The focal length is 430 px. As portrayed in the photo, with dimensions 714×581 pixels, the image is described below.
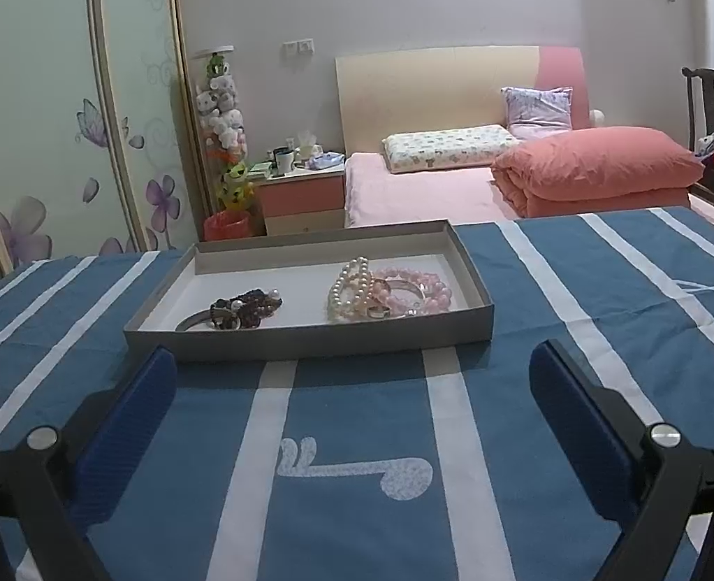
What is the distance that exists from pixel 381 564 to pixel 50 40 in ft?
5.499

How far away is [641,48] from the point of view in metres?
2.028

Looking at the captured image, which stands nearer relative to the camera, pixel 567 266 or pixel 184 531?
pixel 184 531

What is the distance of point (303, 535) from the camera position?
216 mm

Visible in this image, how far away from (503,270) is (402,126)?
199.7 cm

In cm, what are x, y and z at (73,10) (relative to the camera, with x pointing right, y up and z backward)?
(-109.7, 101.4, -110.0)

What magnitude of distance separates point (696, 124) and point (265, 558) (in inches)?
117.25

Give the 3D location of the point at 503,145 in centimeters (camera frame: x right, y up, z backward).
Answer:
(71.2, 68.4, -190.3)

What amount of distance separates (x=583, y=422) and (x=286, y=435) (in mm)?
238

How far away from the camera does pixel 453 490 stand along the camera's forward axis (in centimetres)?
23.3

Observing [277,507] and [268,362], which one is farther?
[268,362]

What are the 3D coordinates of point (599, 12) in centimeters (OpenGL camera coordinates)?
(154.2, 166.6, -194.3)

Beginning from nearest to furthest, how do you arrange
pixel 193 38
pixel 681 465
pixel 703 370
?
pixel 681 465 < pixel 703 370 < pixel 193 38

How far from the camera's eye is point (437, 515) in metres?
0.219

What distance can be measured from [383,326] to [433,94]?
2.166 m

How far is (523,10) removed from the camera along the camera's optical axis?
77.82 inches

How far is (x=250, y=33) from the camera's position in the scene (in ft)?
6.744

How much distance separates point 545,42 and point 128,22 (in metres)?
2.301

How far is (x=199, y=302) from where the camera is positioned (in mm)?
468

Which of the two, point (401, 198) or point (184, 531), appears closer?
point (184, 531)

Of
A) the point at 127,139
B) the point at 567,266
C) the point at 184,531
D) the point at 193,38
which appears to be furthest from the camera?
the point at 193,38

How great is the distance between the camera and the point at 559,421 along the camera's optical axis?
0.307 ft

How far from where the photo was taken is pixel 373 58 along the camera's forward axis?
2.094 m
